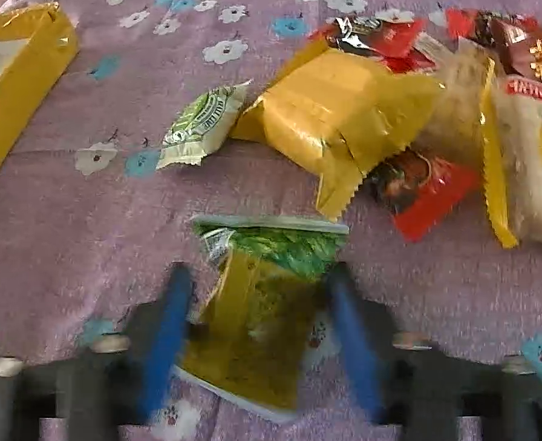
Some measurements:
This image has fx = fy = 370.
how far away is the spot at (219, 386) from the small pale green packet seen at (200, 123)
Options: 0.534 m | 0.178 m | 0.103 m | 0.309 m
0.103 m
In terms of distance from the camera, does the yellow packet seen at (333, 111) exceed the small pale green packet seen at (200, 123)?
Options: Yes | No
No
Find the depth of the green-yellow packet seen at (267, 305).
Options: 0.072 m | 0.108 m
0.108 m
